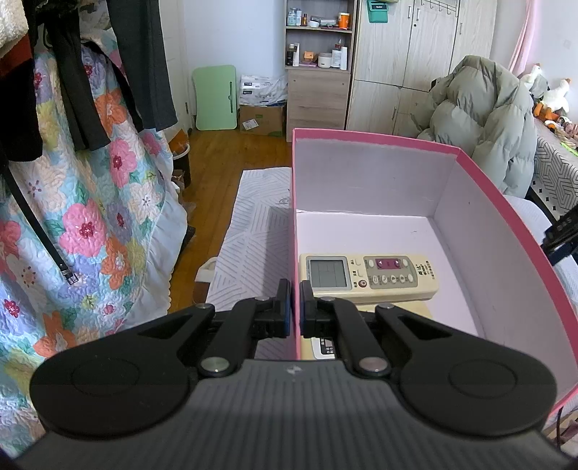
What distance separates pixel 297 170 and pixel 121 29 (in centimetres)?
71.2

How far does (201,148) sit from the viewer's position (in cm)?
201.2

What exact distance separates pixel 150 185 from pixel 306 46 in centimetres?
157.7

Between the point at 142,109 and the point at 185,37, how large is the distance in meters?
1.647

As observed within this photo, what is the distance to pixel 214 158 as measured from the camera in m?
1.893

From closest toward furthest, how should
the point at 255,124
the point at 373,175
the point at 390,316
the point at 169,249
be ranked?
1. the point at 390,316
2. the point at 373,175
3. the point at 169,249
4. the point at 255,124

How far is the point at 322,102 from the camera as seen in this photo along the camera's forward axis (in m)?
1.852

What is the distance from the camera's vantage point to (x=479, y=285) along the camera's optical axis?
0.227 meters

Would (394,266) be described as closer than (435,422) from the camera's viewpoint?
No

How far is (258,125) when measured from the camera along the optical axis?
2.116 meters

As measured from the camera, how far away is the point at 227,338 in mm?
71

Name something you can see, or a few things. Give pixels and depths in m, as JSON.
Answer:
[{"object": "pink box", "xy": [506, 224], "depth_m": 0.189}]

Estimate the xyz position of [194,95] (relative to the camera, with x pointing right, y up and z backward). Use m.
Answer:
(-0.856, 1.123, -2.095)

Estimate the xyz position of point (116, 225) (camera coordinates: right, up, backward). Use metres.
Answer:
(-0.567, -0.008, -0.740)

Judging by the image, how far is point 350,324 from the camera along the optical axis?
0.078m

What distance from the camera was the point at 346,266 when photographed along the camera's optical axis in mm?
250

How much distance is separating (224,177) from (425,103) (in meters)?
1.278

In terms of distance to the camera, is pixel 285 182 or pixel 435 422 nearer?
pixel 435 422
